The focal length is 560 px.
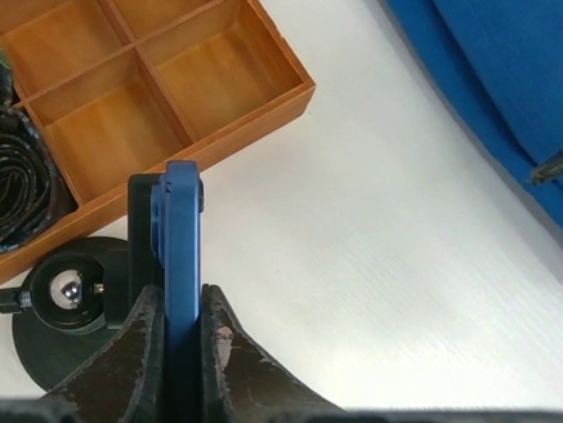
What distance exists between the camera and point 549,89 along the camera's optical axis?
433mm

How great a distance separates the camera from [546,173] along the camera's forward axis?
229 millimetres

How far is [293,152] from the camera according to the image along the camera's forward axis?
0.418 metres

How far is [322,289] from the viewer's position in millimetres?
398

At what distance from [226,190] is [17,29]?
0.668 ft

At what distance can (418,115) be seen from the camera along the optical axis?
440mm

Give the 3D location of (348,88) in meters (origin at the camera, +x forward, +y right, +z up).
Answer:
(0.437, 0.048, 0.093)

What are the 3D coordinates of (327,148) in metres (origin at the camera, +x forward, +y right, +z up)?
(0.423, 0.032, 0.046)

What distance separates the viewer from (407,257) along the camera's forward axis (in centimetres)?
41.3

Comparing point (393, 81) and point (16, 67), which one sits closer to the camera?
point (16, 67)

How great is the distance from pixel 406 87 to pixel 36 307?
312mm

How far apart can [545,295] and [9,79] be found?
397 mm

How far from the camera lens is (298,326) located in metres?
0.389

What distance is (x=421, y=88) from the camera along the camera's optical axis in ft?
1.463

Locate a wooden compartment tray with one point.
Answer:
[242, 108]

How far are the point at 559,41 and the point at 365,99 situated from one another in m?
0.141

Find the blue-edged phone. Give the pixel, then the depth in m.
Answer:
(181, 218), 0.118 m

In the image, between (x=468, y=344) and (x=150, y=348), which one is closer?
(x=150, y=348)
